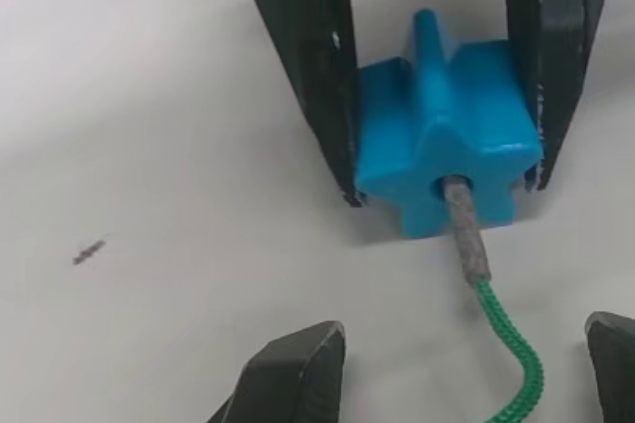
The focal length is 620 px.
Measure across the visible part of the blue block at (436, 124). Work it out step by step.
True size ~ 3.1 cm
Opposite edges: (363, 121), (535, 129)
Apparent size = sqrt((535 - 363)**2 + (129 - 121)**2) = 172 px
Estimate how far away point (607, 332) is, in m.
0.086
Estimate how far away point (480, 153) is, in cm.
10.2
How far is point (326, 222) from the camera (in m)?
0.126
